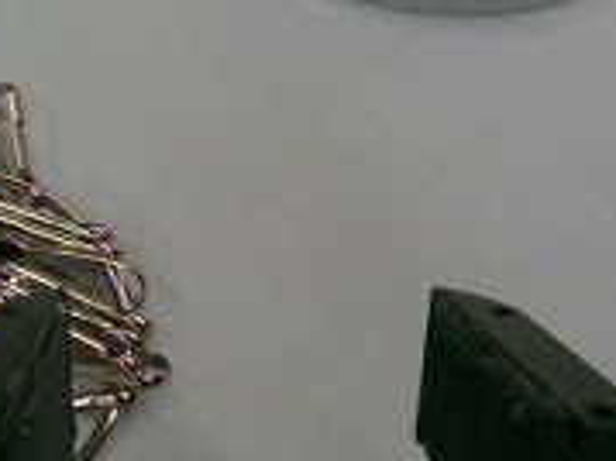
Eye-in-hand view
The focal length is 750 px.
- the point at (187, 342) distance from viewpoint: 169 millimeters
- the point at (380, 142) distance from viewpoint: 206 millimeters
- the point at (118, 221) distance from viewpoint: 180 millimeters
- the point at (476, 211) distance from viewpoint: 202 millimeters
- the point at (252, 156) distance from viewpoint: 197 millimeters
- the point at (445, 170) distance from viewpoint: 206 millimeters
